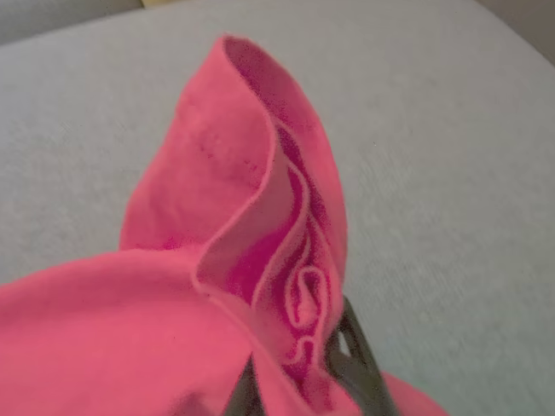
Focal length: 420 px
lens-to-pixel [511, 118] distance: 268 mm
estimated 3D distance, pixel [433, 357] to pixel [402, 257]: 53 mm
straight-line distance pixel [42, 256] to pixel [339, 5]: 304 mm
viewer distance to pixel [42, 256]: 241 mm
